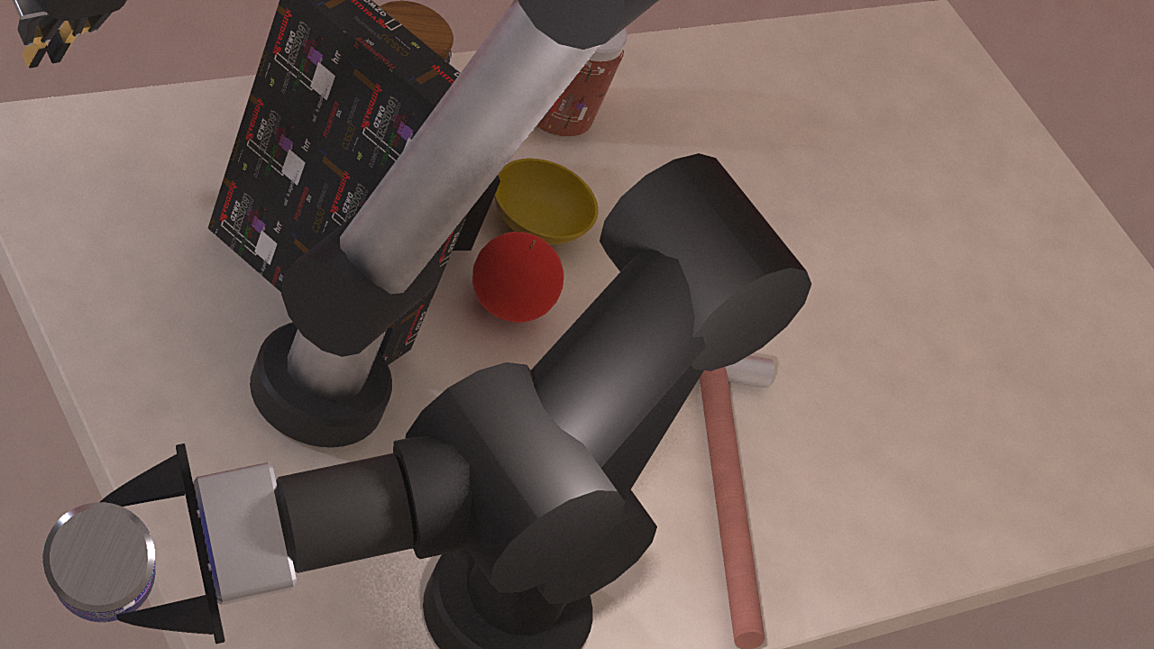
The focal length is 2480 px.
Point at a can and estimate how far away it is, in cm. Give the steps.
Pixel: (100, 561)
Edges: (99, 502), (99, 621)
Size in pixels = 621 − 502 = 119 px
Real size ≈ 7.4 cm
Depth = focal length × real size ÷ size in pixels = 2480 × 7.4 ÷ 119 = 154.2 cm
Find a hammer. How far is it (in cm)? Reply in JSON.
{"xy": [734, 493], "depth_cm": 210.5}
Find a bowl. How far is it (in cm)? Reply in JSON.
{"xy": [545, 200], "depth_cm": 230.4}
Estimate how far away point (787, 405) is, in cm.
223.4
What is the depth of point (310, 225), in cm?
206.1
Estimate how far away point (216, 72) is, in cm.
362.9
